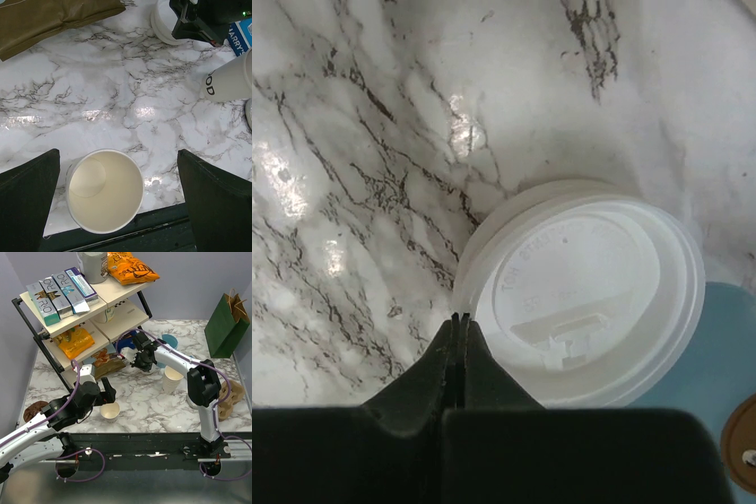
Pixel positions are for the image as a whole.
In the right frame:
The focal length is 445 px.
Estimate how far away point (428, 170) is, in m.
0.164
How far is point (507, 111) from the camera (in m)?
0.158
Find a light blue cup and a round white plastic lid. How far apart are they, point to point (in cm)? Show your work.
Light blue cup: at (749, 358), depth ≈ 18.1 cm
Round white plastic lid: at (590, 290), depth ≈ 17.8 cm
Gap in the image plane ≈ 7.2 cm
Depth gap = 18.1 − 17.8 = 0.3 cm
Total distance = √(gap in the image plane² + depth gap²) = √(7.2² + 0.3²) = 7.2 cm
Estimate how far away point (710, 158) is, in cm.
18.1
